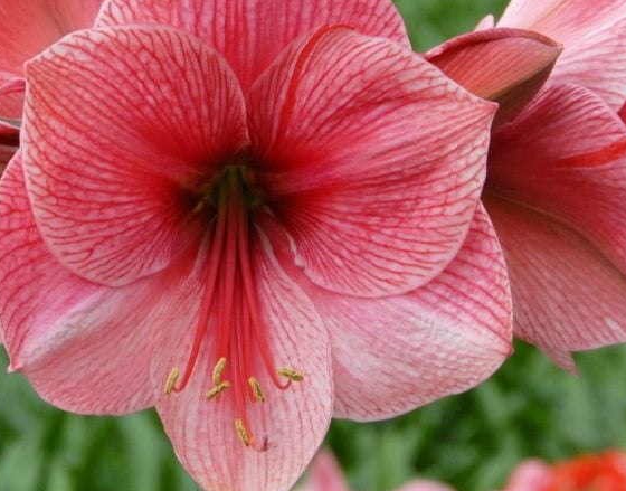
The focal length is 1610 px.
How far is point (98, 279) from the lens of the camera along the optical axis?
51cm

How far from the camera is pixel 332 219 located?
21.0 inches

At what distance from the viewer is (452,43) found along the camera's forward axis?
520mm

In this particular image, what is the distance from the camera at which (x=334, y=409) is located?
0.52 m

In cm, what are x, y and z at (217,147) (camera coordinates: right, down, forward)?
(-3, -3, 53)

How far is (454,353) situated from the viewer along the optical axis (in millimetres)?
506

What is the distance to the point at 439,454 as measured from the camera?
2688mm

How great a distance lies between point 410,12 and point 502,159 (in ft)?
20.9

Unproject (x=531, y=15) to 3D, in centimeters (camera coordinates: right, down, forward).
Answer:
(8, -8, 59)

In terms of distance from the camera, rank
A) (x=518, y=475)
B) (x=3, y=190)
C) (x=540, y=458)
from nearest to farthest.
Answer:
1. (x=3, y=190)
2. (x=518, y=475)
3. (x=540, y=458)

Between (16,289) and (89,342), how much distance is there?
3 cm

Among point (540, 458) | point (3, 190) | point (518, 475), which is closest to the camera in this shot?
point (3, 190)

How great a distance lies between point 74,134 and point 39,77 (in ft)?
0.08

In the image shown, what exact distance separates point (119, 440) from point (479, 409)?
651 millimetres

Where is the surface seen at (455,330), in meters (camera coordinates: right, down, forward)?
(0.04, 0.03, 0.51)

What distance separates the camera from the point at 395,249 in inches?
20.3

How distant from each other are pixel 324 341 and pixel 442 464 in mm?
2144

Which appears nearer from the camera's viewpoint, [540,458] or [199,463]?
[199,463]

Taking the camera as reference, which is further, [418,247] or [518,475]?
[518,475]

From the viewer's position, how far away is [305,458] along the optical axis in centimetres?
51

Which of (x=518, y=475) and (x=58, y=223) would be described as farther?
(x=518, y=475)

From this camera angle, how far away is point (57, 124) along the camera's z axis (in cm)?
49

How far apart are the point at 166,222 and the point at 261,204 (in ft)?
0.13
